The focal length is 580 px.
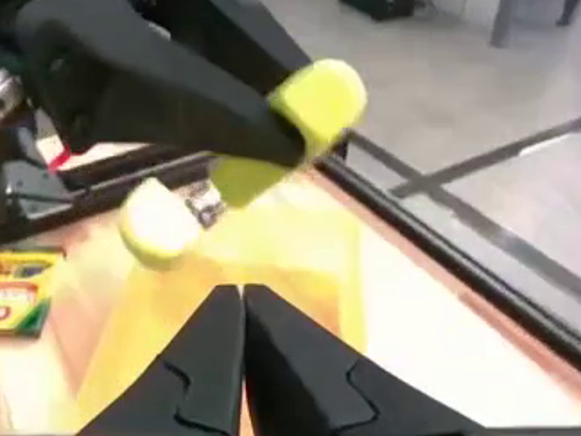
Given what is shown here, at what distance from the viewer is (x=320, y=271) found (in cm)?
56.3

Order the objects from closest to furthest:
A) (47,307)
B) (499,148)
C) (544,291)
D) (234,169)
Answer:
(234,169), (47,307), (544,291), (499,148)

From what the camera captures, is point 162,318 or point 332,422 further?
point 162,318

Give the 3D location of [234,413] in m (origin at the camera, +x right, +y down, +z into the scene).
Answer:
(-0.006, 0.021, 0.063)

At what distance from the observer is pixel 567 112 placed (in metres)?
2.717

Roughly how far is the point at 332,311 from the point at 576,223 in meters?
1.824

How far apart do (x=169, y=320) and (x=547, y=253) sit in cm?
171.9

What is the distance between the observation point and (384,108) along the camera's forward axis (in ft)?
8.658

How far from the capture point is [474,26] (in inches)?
136.73

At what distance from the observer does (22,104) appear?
0.541 ft

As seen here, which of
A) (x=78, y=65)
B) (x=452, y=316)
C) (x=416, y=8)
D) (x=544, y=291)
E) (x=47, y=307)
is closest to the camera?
(x=78, y=65)

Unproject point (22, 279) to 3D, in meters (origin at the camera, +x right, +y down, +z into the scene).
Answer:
(-0.246, 0.056, 0.507)

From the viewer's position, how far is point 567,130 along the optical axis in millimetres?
2604

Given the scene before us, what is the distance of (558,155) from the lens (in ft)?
8.035

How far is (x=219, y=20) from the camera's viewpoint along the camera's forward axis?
0.549 feet

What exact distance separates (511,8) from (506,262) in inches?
73.21

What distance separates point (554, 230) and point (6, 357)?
1.954 meters

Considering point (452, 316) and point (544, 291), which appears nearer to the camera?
point (452, 316)

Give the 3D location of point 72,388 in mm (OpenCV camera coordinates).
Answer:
(-170, 133, 436)

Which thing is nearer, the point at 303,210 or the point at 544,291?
the point at 303,210

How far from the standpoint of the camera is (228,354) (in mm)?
76

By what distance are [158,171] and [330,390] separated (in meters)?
0.608

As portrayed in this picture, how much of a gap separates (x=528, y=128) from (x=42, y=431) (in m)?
2.515
